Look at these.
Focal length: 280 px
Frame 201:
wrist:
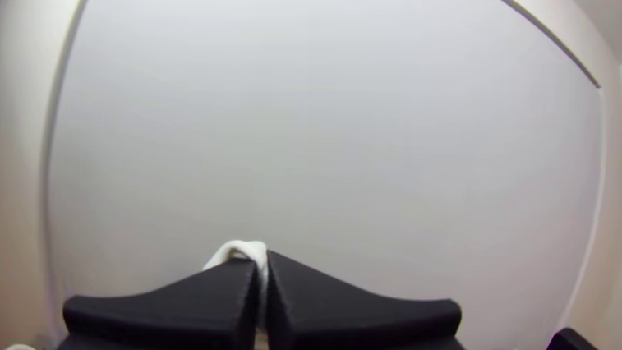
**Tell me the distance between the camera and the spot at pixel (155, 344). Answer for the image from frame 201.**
35mm.

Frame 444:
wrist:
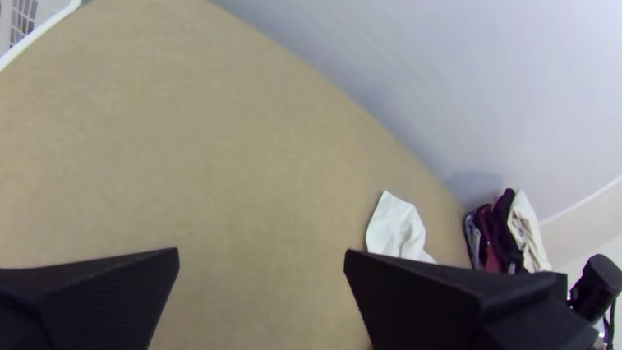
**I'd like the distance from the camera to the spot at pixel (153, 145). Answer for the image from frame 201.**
517mm.

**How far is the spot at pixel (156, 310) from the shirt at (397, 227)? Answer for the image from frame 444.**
361mm.

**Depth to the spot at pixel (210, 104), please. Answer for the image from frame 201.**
529mm.

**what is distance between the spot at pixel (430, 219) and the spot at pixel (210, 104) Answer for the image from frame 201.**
537mm.

